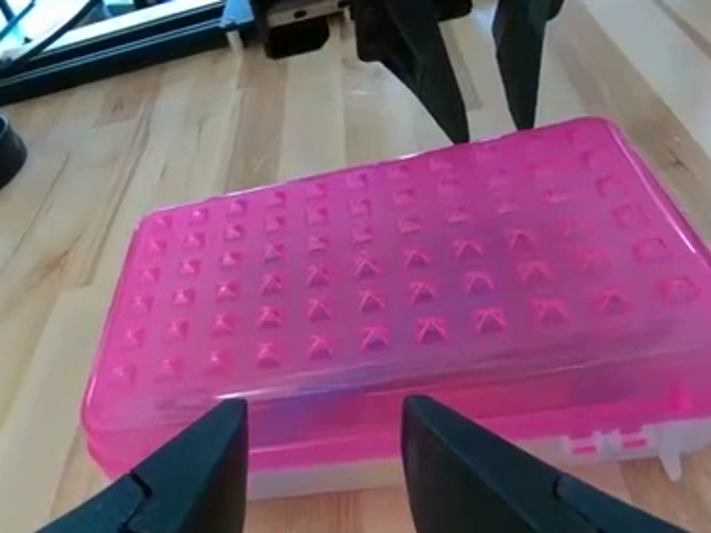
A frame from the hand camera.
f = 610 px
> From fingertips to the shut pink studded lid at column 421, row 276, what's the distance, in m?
0.105 metres
